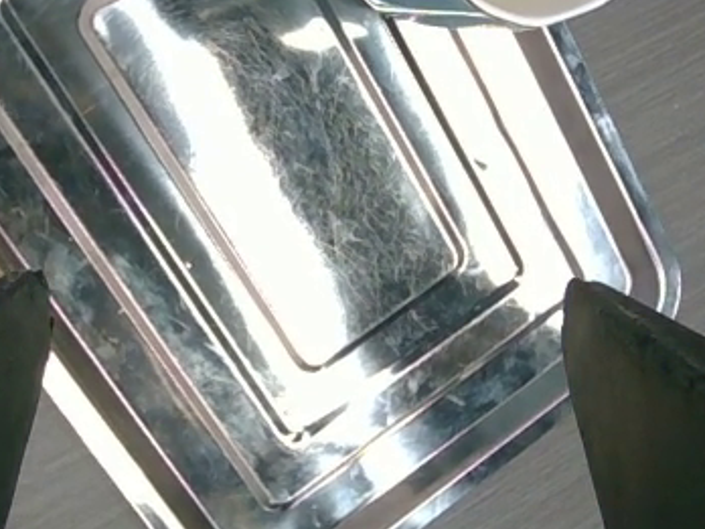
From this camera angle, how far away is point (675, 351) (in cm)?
10.8

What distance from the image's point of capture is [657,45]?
1.316 ft

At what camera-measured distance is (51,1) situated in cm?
31.2

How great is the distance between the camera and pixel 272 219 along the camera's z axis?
0.358 m

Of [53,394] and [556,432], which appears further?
[556,432]

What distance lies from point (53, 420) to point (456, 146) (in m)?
0.200

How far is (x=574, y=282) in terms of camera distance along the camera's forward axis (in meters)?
0.149

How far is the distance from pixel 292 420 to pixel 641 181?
192 mm

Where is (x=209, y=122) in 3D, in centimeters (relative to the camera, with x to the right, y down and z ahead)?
(-5.7, -5.6, 34.1)

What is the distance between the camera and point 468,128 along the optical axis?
378mm

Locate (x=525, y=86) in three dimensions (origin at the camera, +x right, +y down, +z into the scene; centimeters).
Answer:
(7.6, -7.9, 38.2)

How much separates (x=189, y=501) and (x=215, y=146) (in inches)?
5.85

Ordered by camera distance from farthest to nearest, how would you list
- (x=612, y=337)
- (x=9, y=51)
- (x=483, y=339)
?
(x=483, y=339) > (x=9, y=51) > (x=612, y=337)

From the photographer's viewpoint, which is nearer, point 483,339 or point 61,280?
point 61,280

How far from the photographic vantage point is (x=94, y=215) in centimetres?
33.4

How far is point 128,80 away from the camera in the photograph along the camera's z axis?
12.89 inches

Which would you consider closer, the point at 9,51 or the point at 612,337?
the point at 612,337

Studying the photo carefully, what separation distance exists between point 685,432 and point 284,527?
31.0cm

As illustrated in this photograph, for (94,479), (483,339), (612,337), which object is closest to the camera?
(612,337)

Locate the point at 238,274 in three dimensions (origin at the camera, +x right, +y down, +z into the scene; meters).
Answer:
(-0.047, 0.004, 0.359)

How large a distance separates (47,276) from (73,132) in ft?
0.185

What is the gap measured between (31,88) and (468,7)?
16.8 cm

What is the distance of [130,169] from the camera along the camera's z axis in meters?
0.335
